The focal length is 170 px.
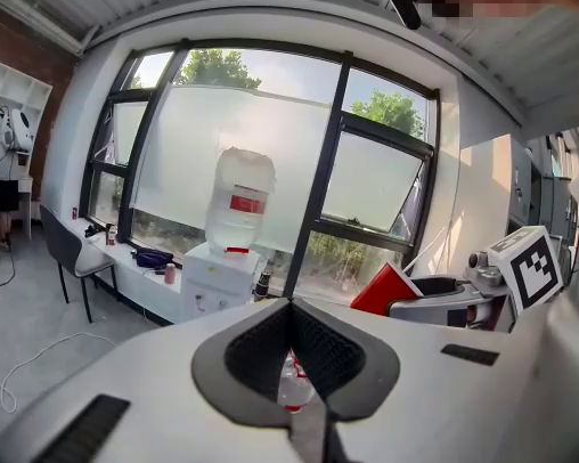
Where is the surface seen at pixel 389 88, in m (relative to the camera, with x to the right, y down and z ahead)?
(0.951, -1.341, 1.161)

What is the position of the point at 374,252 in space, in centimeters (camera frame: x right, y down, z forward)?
(75.9, 20.1, 145.1)

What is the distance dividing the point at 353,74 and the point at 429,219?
1.47m

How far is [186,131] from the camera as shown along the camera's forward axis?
1.25m

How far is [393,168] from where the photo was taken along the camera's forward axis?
4.149ft

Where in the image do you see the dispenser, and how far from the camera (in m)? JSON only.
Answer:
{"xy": [226, 269], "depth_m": 0.677}

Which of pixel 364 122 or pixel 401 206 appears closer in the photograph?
pixel 364 122

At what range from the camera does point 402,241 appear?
4.172ft

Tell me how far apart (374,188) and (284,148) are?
2.642ft

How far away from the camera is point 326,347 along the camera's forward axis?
73 mm

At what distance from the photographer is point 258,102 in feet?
3.94

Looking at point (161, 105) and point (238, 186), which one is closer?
point (238, 186)

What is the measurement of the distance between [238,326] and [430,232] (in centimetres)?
158.7

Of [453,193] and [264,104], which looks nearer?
[453,193]

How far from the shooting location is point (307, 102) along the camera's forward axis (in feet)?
3.89

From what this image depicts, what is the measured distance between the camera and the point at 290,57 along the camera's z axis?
1129mm

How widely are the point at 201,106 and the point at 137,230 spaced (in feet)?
4.47

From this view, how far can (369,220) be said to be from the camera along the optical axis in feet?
4.38
